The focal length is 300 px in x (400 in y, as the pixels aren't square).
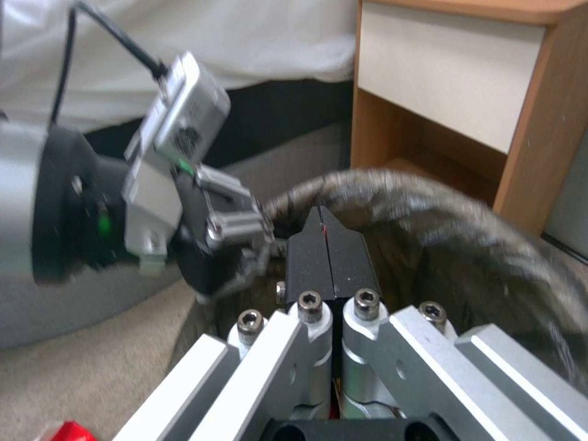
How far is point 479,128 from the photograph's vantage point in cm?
49.9

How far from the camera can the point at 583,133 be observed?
0.583 meters

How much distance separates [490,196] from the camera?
27.23 inches

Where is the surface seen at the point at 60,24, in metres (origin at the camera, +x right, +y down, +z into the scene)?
(-0.303, -0.194, 0.385)

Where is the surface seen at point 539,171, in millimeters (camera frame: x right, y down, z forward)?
(448, -70, 535)

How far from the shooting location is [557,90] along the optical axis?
44.0 centimetres

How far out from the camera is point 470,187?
720mm

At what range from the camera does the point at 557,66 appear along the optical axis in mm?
407

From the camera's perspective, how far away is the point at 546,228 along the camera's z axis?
68.5cm

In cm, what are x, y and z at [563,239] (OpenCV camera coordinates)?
(60.7, 2.9, 66.1)

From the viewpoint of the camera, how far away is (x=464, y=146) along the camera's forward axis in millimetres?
785

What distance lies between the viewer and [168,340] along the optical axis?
23.87 inches

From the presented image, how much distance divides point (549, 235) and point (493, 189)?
14.5cm
